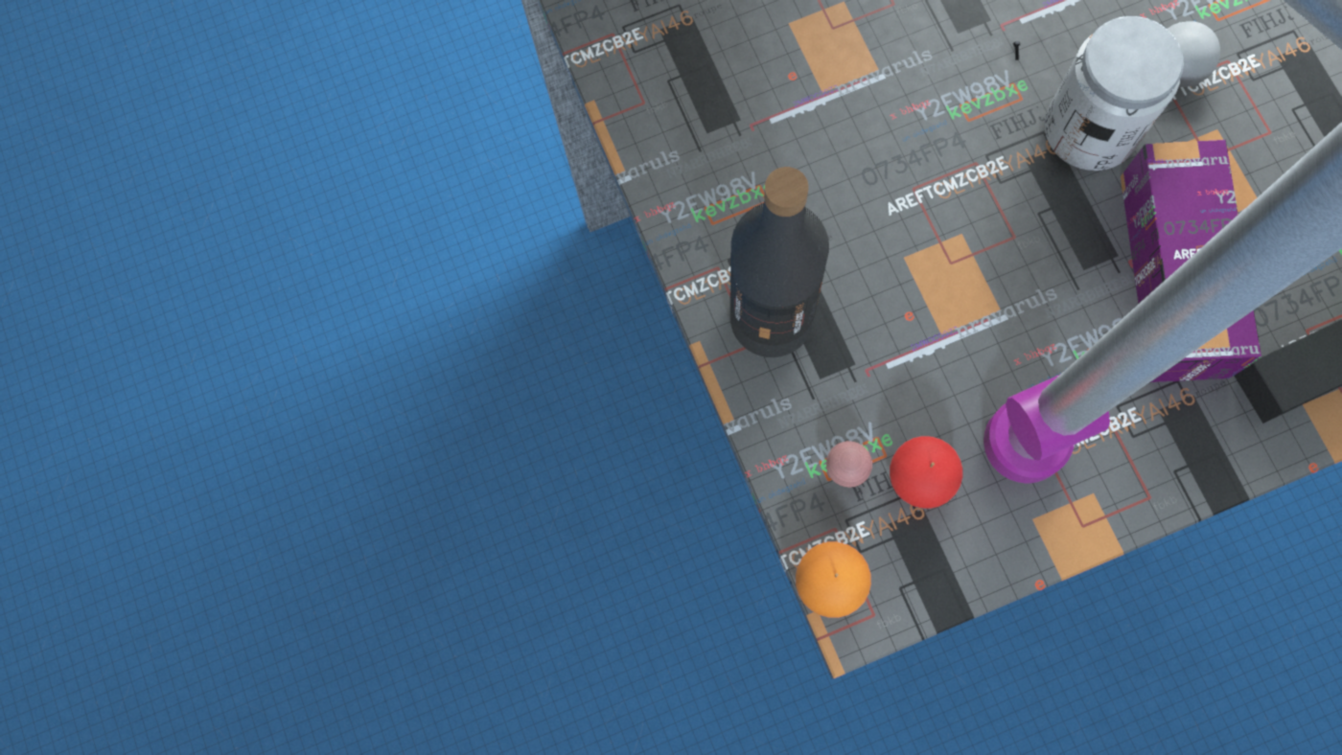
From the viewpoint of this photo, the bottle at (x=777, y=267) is 0.95m away.
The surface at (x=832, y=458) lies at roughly 1.10m from the camera.
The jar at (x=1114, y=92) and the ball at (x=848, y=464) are 0.38m apart.
